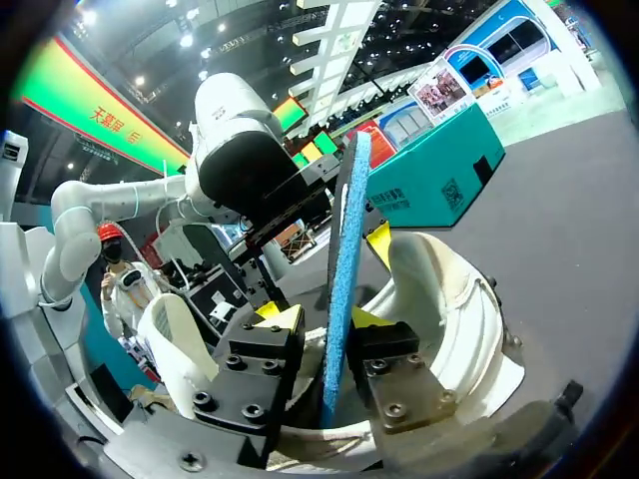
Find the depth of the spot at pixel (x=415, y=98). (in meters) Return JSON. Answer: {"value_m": 5.90}
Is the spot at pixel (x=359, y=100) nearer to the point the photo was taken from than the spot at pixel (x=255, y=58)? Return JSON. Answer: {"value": false}
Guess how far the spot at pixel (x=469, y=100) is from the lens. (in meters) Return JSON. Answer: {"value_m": 4.10}
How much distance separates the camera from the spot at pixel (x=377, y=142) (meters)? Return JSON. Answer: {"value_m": 7.03}
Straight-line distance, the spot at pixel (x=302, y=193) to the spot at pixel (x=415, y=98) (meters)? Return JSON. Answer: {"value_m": 8.03}
